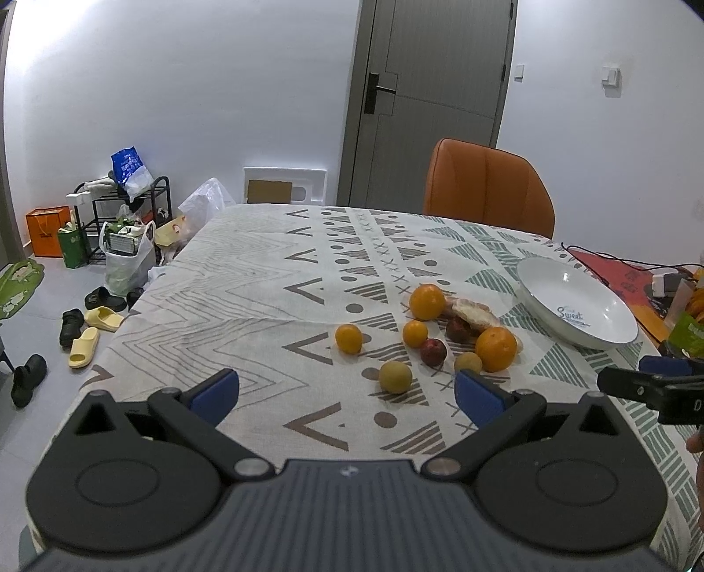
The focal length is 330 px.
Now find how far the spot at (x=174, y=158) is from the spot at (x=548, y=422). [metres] 2.014 metres
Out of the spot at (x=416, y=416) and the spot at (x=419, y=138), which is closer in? the spot at (x=416, y=416)
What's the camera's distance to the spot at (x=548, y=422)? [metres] 0.077 metres
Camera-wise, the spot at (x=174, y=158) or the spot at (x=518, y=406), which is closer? the spot at (x=518, y=406)
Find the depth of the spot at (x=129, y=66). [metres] 1.213 metres
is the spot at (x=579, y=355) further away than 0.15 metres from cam yep
